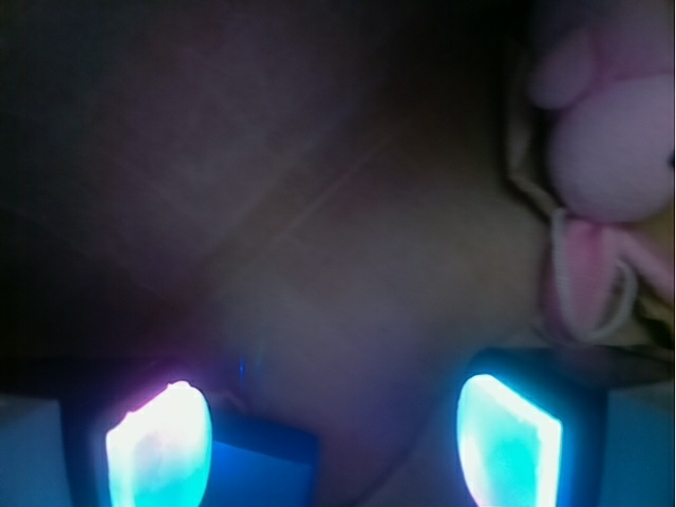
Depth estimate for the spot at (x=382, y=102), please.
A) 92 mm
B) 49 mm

A)

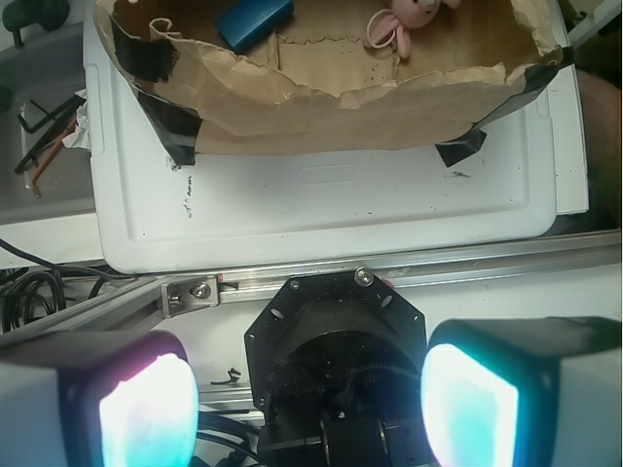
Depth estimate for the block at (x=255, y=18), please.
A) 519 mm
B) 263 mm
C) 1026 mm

B)

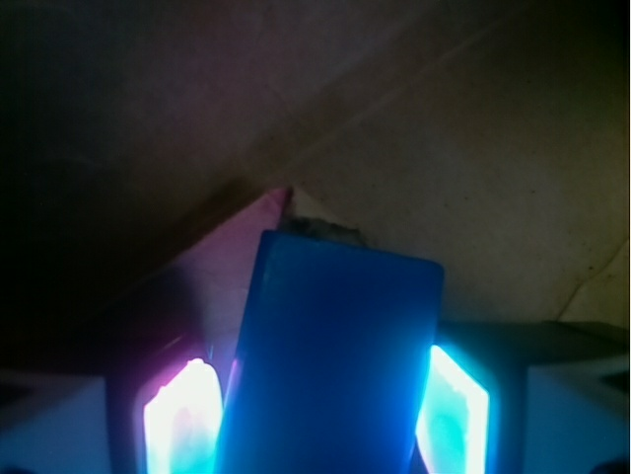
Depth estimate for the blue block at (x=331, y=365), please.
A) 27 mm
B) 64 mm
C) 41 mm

B)

